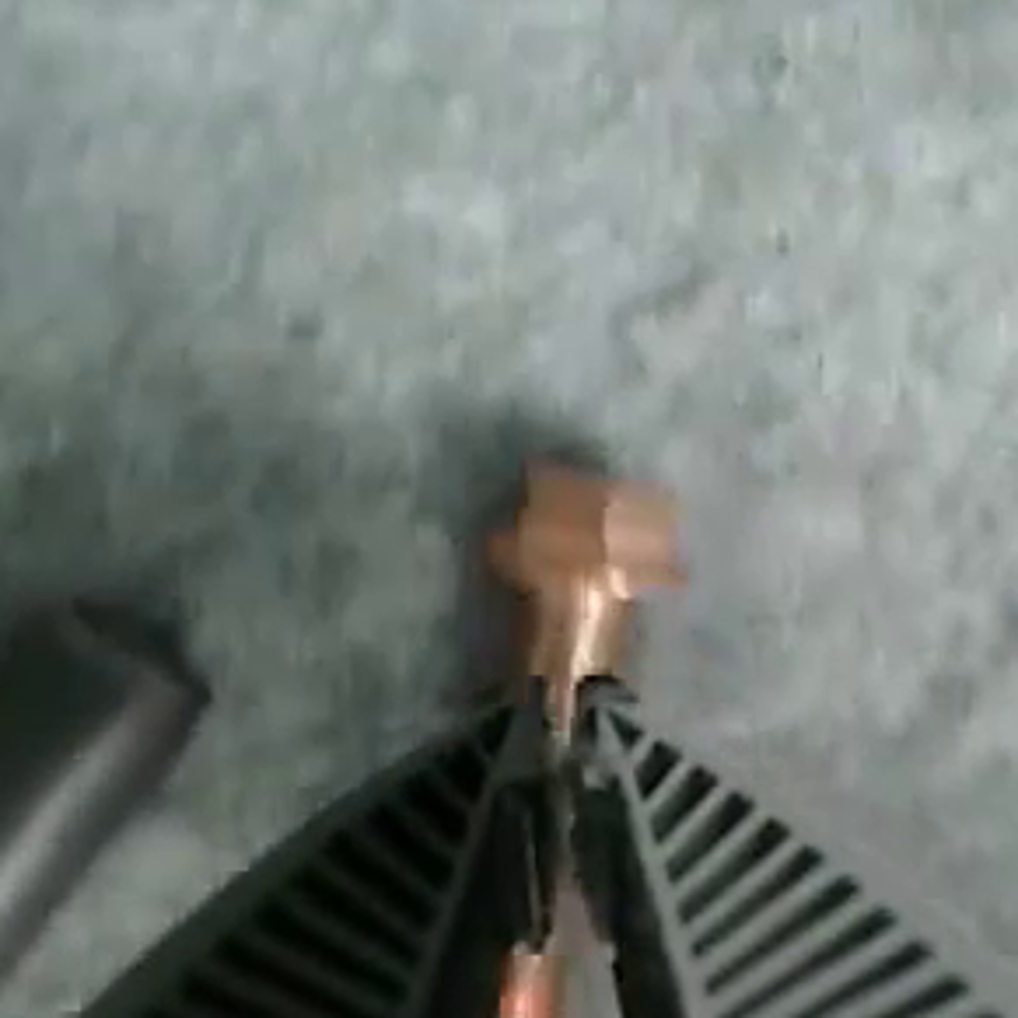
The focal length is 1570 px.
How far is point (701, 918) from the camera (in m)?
0.100
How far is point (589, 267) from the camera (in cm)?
14.5
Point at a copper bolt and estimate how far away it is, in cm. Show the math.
Location: (589, 543)
Endpoints: (498, 534), (623, 624)
Size in the image = sqrt((623 - 498)**2 + (624 - 534)**2) = 154 px
True size ~ 1.4 cm
Distance = focal length * true size / size in the image = 1570 * 1.4 / 154 = 14.3 cm
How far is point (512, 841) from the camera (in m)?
0.115
